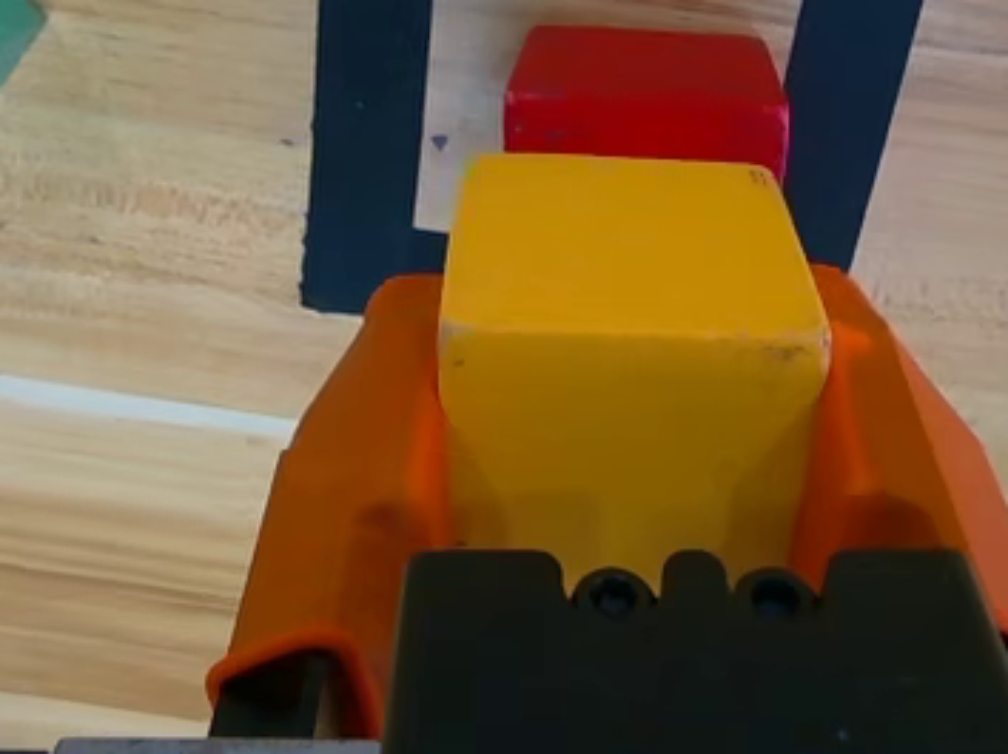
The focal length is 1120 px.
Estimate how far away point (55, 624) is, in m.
0.258
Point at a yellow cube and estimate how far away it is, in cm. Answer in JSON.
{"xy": [630, 303], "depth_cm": 11.6}
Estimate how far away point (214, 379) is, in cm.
22.7
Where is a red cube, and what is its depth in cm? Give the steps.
Location: (644, 95)
Edges: (510, 79), (787, 112)
Span in pixels = √((787 - 510)² + (112 - 79)²) = 279 px
Physical span ≈ 3.9 cm
Depth = focal length × physical span / span in pixels = 1120 × 3.9 / 279 = 15.7 cm
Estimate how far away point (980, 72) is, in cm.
19.1
